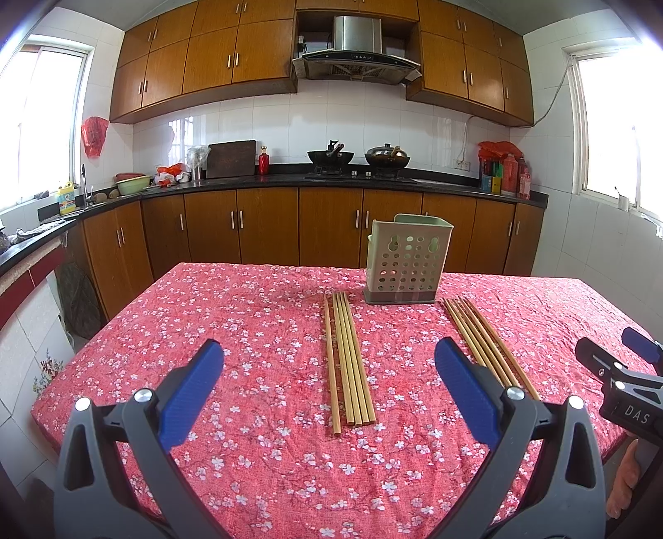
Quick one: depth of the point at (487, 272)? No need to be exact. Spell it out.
Six feet

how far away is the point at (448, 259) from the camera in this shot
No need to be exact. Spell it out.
Five feet

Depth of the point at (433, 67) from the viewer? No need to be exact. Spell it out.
Four feet

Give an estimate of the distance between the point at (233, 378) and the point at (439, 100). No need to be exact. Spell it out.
Seven feet

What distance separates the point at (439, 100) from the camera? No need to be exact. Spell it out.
Five feet

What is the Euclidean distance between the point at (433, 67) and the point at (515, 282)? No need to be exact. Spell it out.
Six feet

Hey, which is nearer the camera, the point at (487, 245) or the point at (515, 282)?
The point at (515, 282)

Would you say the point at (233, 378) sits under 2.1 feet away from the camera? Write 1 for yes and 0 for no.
1

